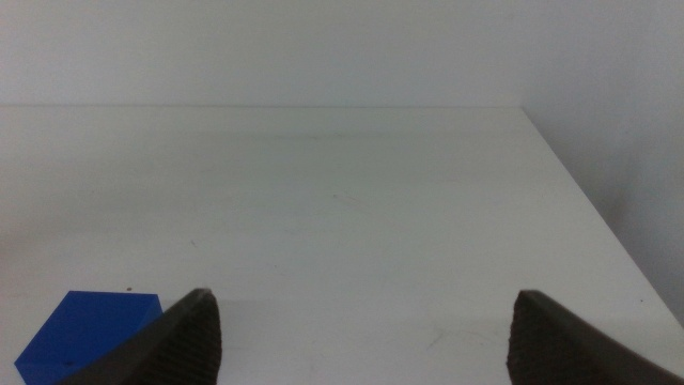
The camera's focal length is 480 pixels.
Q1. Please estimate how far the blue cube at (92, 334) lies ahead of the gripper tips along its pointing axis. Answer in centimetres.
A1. 9.9

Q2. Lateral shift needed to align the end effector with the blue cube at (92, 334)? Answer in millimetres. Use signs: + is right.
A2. -129

